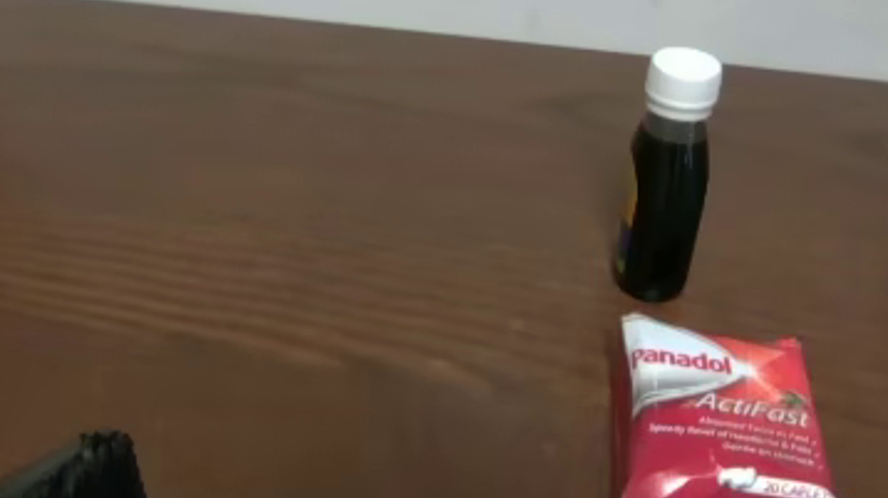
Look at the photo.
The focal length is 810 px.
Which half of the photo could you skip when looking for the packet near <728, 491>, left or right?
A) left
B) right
A
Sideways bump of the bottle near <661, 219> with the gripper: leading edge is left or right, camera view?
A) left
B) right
B
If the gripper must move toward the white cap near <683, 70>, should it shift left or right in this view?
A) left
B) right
B
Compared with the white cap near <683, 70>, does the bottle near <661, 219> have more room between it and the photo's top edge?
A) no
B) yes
B
